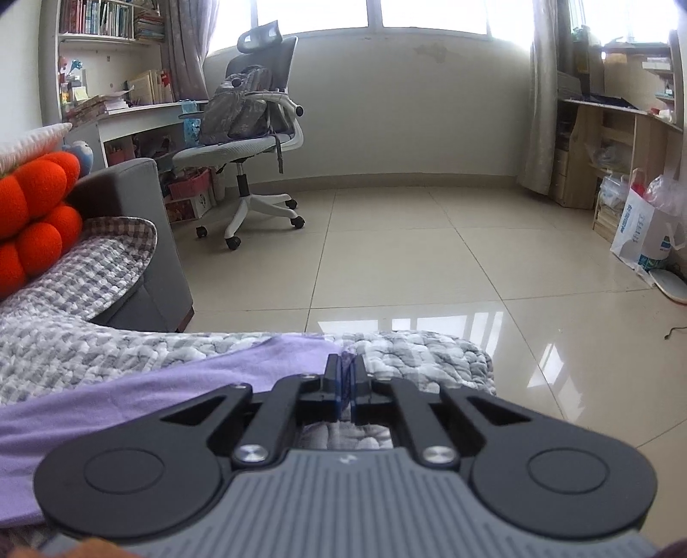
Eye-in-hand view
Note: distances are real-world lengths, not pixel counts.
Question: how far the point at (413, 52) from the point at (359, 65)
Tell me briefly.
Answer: It comes to 0.35 m.

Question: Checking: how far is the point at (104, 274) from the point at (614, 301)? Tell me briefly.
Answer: Somewhere around 1.45 m.

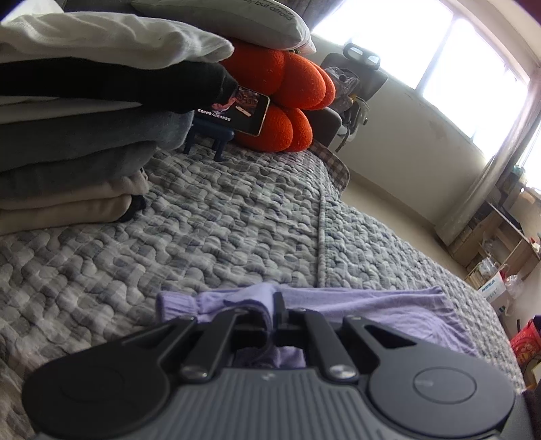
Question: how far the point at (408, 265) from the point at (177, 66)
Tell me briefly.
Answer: It comes to 0.41 m.

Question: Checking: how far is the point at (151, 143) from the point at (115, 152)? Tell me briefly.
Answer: Somewhere around 0.03 m.

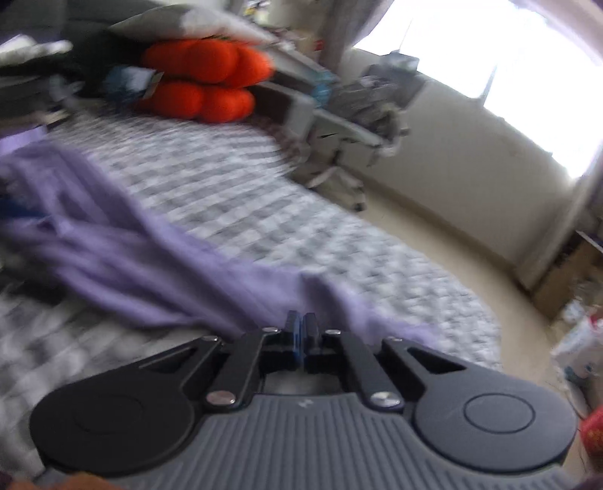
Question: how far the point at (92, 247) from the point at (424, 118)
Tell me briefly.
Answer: It comes to 2.26 m.

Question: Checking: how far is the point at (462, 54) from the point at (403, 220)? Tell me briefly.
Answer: Somewhere around 1.50 m.

